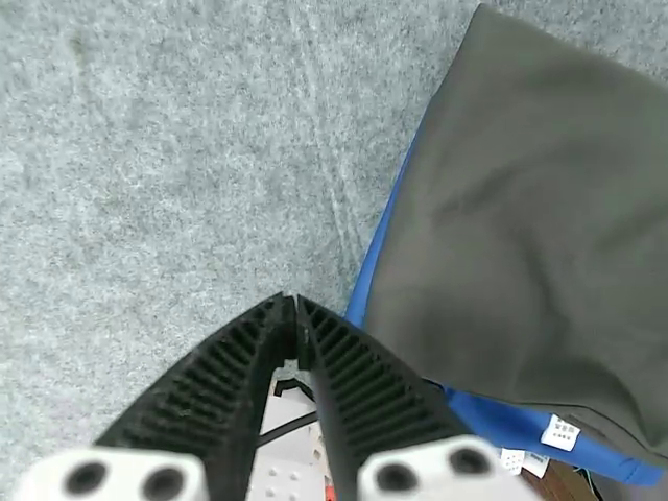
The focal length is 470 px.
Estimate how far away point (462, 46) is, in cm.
19.3
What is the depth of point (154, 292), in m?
0.246
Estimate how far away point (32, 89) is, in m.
0.219
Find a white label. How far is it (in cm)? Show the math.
Location: (559, 433)
Opposite edges: (547, 428), (576, 442)
Span in the image = √((576 − 547)² + (442 − 428)²) = 32 px
Actual span ≈ 1.3 cm
Distance = focal length × actual span ÷ span in the image = 470 × 1.3 ÷ 32 = 19.1 cm
